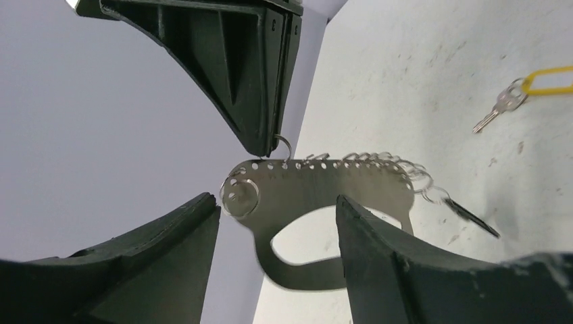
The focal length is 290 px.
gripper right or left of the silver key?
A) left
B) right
A
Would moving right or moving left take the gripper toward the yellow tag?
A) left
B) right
B
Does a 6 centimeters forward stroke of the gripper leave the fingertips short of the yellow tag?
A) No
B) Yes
B
